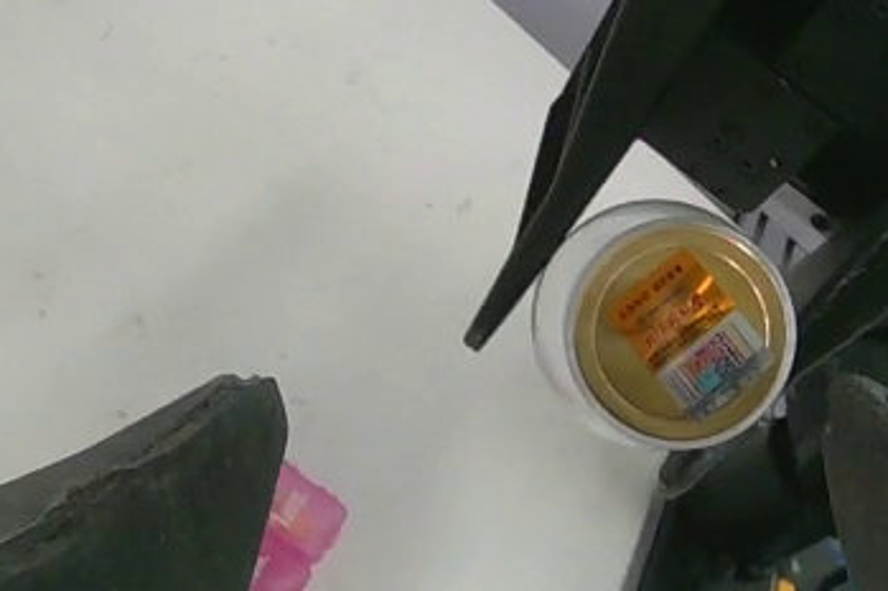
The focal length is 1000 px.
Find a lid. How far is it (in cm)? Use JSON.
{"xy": [683, 322], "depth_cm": 17.2}
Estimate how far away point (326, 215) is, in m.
0.480
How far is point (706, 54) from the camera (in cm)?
23.5
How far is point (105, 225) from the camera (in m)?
0.400
